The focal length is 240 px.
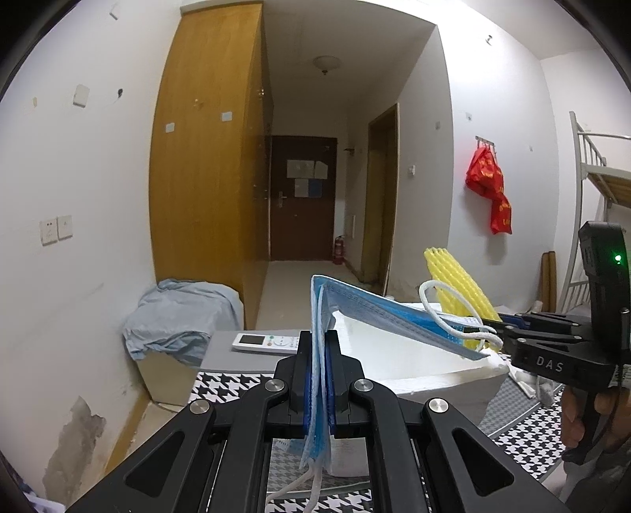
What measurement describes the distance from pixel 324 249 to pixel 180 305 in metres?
3.113

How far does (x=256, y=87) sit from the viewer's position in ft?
4.341

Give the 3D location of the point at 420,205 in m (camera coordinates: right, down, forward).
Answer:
(0.784, -0.528, 1.688)

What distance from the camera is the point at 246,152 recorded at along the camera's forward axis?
1.358 meters

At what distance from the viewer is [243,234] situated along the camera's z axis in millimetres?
1452

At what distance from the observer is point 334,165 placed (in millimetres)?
3632

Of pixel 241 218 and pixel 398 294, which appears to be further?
pixel 398 294

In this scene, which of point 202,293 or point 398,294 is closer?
point 202,293

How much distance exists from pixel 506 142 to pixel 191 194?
87.35 inches

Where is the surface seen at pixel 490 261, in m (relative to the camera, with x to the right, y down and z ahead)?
(1.283, -0.101, 1.477)

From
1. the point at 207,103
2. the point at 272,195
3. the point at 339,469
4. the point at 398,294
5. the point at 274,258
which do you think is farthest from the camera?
the point at 274,258

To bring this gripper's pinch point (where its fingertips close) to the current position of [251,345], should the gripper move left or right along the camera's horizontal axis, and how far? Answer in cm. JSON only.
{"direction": "left", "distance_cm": 13.3}

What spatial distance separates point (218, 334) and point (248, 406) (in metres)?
0.510

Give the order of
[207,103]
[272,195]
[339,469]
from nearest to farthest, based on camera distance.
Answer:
[339,469] → [207,103] → [272,195]

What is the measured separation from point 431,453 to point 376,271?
3.064 m

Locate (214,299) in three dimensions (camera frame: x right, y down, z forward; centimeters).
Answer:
(-55.0, 13.5, 121.8)

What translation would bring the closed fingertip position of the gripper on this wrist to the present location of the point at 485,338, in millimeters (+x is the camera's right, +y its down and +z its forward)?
(118, 10, 6)

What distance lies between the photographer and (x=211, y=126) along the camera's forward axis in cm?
108.9

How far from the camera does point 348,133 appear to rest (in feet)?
11.135

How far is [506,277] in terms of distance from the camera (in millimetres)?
1553

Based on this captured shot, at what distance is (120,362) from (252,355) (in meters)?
0.942

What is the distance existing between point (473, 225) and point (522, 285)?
3.096 ft

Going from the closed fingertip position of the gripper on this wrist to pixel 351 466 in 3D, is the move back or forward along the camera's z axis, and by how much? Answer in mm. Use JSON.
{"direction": "forward", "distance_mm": 74}

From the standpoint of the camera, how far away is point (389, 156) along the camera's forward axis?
2246mm

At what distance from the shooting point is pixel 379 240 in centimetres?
290.8

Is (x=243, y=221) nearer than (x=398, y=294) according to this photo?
Yes

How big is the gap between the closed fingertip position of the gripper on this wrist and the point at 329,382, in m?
0.049
